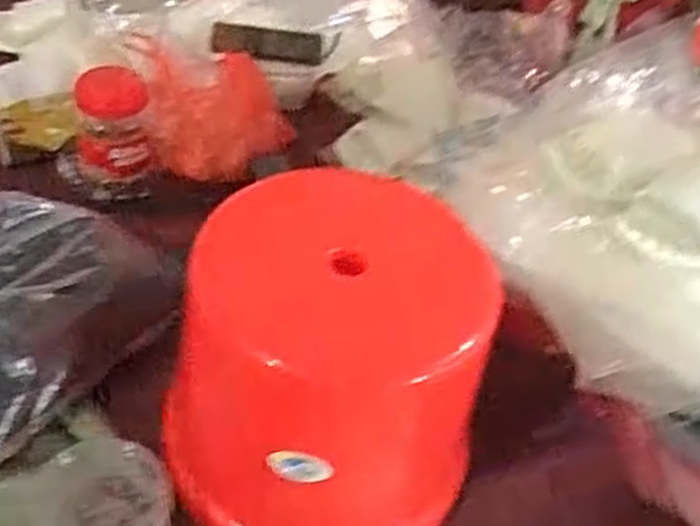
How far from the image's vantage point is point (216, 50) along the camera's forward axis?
1.182m

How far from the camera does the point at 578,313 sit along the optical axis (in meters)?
0.680

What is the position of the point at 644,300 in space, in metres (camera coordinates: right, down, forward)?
(0.222, 0.029, 0.673)

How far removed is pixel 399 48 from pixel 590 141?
0.442 meters

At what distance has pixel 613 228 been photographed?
747 millimetres

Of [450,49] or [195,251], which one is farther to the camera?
[450,49]

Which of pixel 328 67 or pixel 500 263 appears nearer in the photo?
pixel 500 263

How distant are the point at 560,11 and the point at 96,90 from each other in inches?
23.66

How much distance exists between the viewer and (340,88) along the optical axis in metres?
1.200

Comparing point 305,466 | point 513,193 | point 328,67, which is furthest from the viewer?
point 328,67

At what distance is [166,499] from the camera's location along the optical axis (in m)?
0.731

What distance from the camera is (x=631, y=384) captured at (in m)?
0.649

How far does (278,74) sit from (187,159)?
7.31 inches

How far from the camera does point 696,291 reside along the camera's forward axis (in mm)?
682

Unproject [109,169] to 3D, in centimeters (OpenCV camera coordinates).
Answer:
(-28.1, -10.8, 98.5)

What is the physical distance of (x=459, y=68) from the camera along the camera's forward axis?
120.8cm

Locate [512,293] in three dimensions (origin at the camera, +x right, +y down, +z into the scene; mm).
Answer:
(130, 26, 711)

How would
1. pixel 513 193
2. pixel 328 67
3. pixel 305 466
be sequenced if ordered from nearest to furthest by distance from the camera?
pixel 305 466
pixel 513 193
pixel 328 67

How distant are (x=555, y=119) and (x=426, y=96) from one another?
408 mm

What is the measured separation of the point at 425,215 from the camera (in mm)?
714

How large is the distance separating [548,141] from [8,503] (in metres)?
0.593

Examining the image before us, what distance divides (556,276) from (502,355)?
0.258 metres
